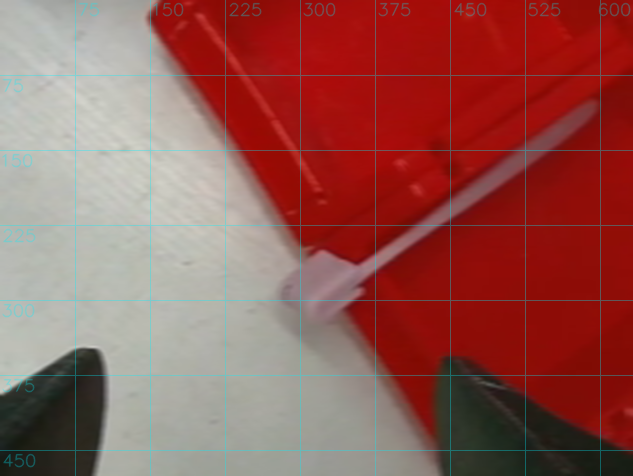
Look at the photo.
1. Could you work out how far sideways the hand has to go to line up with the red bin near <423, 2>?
right 70 mm
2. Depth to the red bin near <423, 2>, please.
~364 mm
